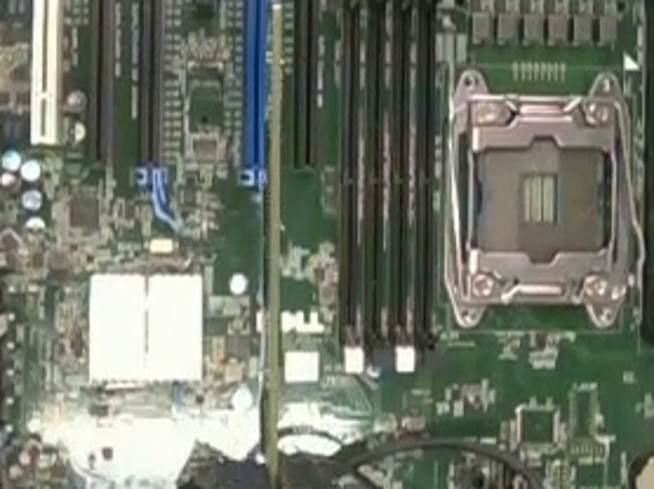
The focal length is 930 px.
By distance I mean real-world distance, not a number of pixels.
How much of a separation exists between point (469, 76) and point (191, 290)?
0.141 meters

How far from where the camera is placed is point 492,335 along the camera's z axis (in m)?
0.391

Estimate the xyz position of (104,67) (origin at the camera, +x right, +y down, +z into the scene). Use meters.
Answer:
(-0.088, -0.070, 0.355)

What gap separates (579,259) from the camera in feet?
1.273

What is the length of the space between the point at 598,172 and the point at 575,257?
3.6 centimetres

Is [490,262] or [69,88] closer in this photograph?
[69,88]

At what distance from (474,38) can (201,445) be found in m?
0.197

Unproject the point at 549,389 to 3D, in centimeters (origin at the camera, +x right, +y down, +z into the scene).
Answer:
(8.9, 5.8, 39.6)

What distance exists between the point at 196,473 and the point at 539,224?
169 millimetres

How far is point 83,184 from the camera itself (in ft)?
1.187

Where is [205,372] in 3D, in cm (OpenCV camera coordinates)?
(-4.9, 5.1, 37.5)

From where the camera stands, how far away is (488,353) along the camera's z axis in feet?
1.284

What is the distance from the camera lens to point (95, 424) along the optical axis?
1.218 feet

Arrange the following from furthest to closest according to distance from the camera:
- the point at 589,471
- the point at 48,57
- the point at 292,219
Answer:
the point at 589,471
the point at 292,219
the point at 48,57

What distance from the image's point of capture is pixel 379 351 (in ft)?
1.239

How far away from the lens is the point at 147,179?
0.357m

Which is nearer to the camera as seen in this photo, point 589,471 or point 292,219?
point 292,219

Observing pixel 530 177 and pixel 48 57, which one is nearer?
pixel 48 57

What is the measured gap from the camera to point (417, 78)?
374 millimetres

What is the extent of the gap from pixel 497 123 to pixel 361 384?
119 mm

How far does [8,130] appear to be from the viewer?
0.351 meters

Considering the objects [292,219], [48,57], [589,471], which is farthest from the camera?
[589,471]
